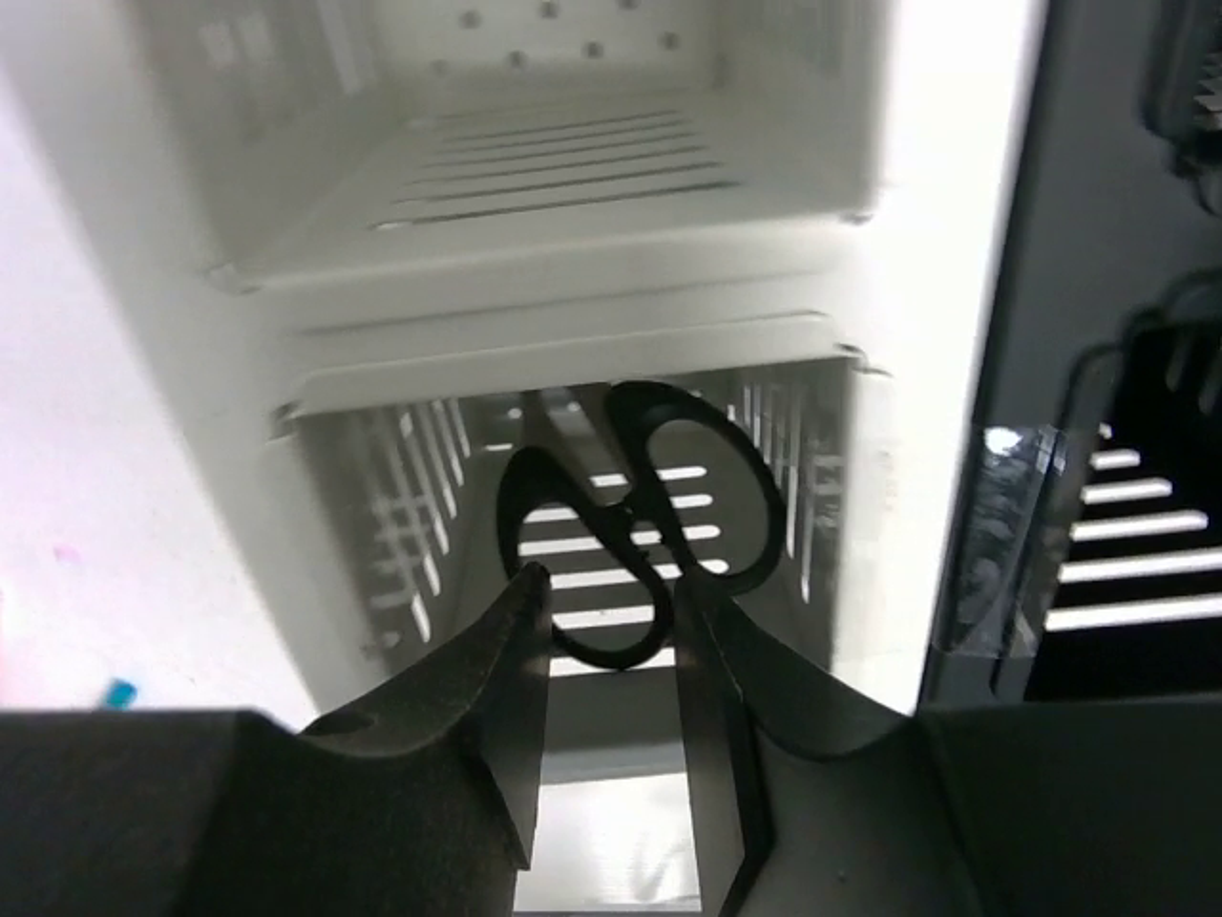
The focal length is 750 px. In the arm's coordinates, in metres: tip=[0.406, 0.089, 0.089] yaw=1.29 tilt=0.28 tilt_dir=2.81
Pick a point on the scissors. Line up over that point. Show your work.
Scissors: at (545, 476)
Going straight down, the gripper lands at: (609, 537)
Offset right in the picture ≈ -0.014 m
Offset up in the picture ≈ 0.008 m
Picture right, in the arm's axes = (cos(yaw), sin(yaw)) = (cos(1.29), sin(1.29)) = (0.277, 0.961)
Picture up, in the arm's axes = (-sin(yaw), cos(yaw)) = (-0.961, 0.277)
Move = offset right * picture right + offset up * picture up = -0.014 * (0.277, 0.961) + 0.008 * (-0.961, 0.277) = (-0.012, -0.011) m
Target = tip + move = (0.406, 0.089) + (-0.012, -0.011) = (0.394, 0.078) m
Length of the move = sqrt((-0.012)^2 + (-0.011)^2) = 0.016 m
Lined up already (within 0.02 m)? 0.016 < 0.02, so yes
